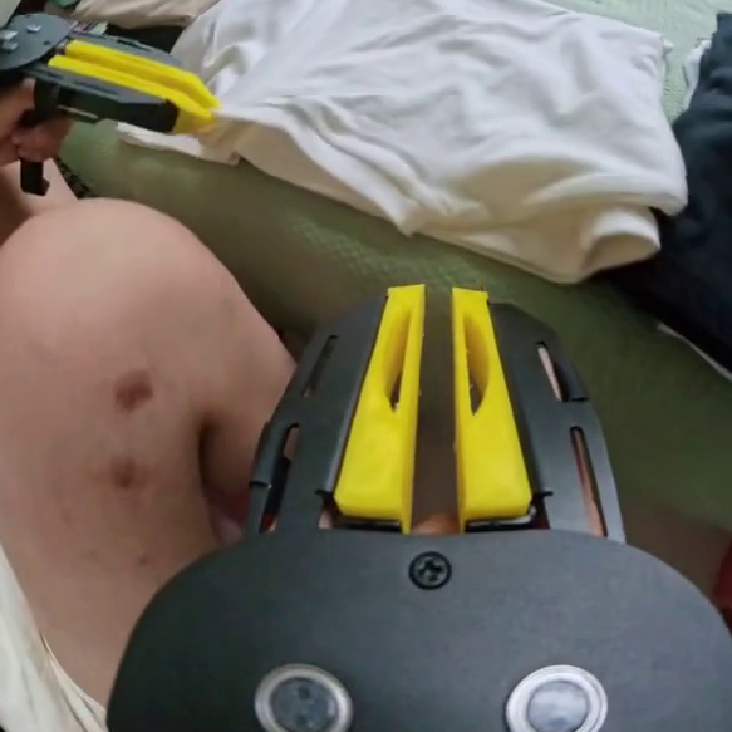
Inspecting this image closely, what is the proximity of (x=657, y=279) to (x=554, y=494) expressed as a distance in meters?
0.16

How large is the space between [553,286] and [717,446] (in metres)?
0.18

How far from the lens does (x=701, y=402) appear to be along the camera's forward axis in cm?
16.8

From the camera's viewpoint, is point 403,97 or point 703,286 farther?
point 403,97

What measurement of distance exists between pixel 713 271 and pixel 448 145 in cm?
19.3

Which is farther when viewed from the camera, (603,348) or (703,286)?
(603,348)

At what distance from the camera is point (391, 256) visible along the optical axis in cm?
23.1

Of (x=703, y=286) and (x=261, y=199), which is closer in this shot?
(x=703, y=286)

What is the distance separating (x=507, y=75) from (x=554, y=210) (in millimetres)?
164

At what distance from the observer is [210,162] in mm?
281

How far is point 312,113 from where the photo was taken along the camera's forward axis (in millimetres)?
244

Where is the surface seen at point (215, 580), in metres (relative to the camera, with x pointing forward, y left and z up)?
(0.054, 0.027, -0.037)

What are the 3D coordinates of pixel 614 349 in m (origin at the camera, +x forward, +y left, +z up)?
(0.187, -0.157, 0.005)

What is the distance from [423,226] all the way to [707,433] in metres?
0.25

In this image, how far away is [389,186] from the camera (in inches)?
8.63

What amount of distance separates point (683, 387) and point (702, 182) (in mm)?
136

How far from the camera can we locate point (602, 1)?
21.9 cm

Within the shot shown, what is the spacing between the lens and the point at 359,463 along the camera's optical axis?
0.242 feet

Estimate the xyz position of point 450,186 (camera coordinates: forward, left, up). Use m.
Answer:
(0.203, -0.052, 0.115)

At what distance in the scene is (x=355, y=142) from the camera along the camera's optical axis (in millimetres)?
230

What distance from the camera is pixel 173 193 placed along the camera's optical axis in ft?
1.03
